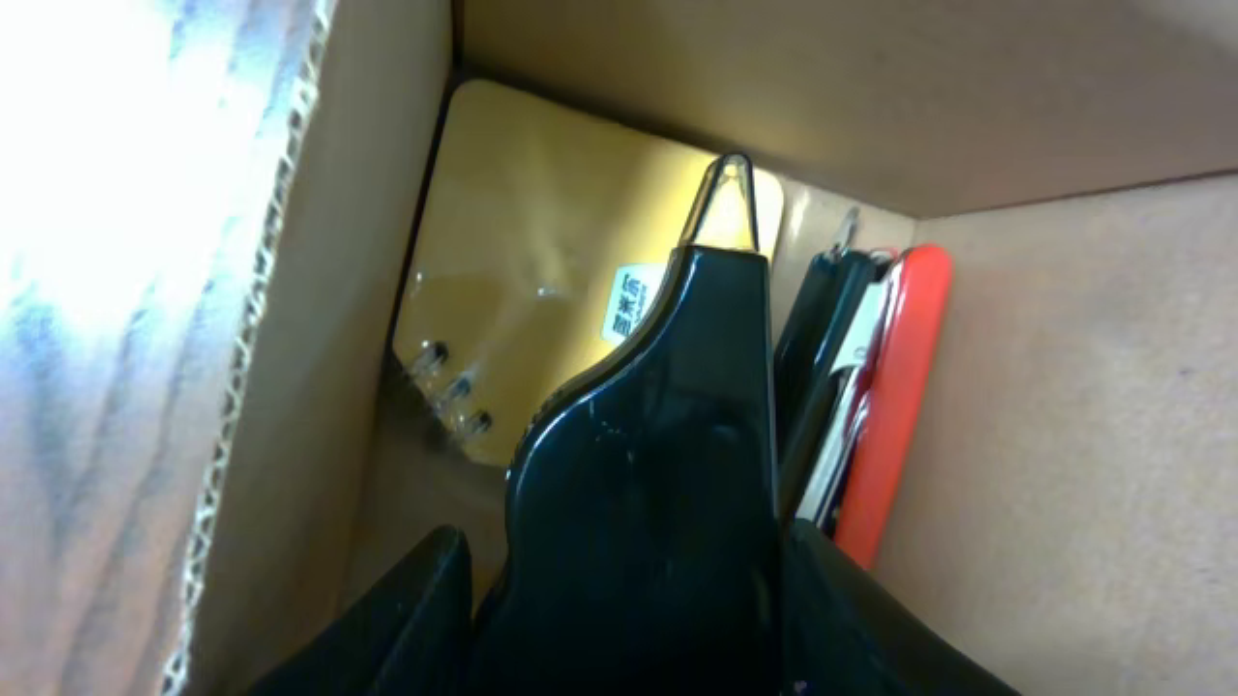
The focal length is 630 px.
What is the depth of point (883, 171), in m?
0.125
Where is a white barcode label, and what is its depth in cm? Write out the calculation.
Pixel: (639, 279)
Endpoints: (611, 341), (644, 264)
Size in pixels = sqrt((644 - 611)^2 + (341 - 264)^2) = 84 px
Actual size: about 1.8 cm
Distance from the camera = focal length * actual size / size in pixels = 630 * 1.8 / 84 = 13.5 cm
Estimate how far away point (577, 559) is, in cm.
8.0
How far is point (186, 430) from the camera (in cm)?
13.4
